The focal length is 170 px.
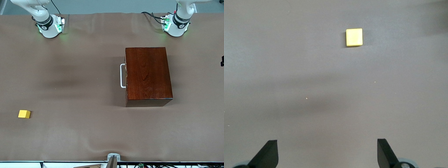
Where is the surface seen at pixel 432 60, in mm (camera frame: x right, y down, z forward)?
(319, -79, 547)

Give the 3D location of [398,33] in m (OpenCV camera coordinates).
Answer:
(0.202, -0.164, 0.540)

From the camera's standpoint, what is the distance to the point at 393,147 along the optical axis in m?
0.605

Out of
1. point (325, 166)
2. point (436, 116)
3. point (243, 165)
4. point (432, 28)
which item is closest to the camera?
point (243, 165)

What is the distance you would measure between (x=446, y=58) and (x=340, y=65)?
1.135ft

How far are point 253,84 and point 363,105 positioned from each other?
391mm

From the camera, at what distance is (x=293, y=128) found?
61.5 cm

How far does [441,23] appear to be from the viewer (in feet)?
1.730

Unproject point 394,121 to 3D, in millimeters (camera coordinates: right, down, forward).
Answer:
(206, 131, 589)

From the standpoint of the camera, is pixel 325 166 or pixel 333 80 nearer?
pixel 333 80

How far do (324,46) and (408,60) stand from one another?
11.16 inches

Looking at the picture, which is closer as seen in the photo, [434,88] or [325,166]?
[434,88]

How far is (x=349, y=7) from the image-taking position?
1.758 ft

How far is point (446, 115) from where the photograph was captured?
1.886 ft

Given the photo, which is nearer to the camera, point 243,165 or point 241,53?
point 243,165

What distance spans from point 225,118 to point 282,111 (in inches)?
8.43

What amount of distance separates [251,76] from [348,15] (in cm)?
39.3

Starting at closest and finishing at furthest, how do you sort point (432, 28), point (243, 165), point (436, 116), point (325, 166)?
point (243, 165) → point (432, 28) → point (436, 116) → point (325, 166)

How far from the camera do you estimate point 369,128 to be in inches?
23.58

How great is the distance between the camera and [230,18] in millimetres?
563

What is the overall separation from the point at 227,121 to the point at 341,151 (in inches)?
17.00

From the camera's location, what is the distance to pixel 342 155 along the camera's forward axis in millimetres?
621

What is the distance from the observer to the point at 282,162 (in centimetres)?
64.0
